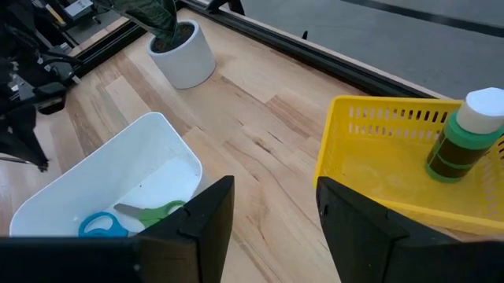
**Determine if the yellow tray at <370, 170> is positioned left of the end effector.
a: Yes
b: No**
b

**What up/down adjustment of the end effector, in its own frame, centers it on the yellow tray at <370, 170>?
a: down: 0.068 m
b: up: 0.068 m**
a

